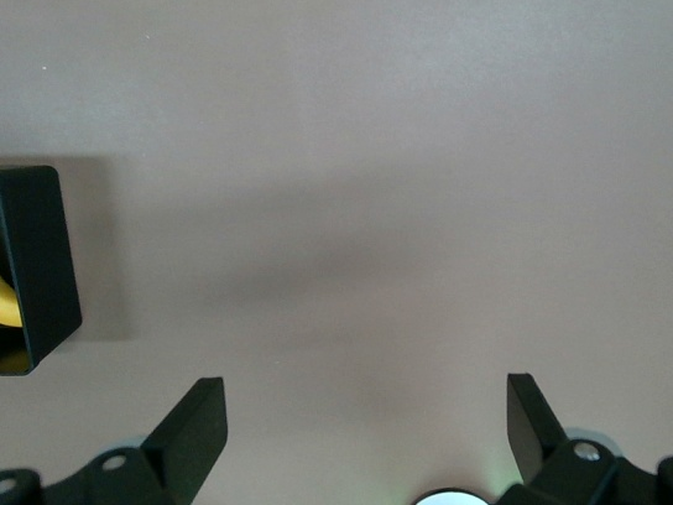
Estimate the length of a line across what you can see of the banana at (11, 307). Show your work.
Real size ≈ 4.9 cm
Edges: (11, 286), (11, 326)
Size in the image = 326 − 286 = 40 px
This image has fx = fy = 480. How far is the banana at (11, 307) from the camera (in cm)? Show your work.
Depth = focal length × real size / size in the image = 480 × 4.9 / 40 = 58.8 cm
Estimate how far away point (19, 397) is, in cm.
68.7
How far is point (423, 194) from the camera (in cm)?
59.9
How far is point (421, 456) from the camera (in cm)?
68.7
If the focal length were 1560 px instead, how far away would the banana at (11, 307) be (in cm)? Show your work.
Depth = focal length × real size / size in the image = 1560 × 4.9 / 40 = 191.1 cm
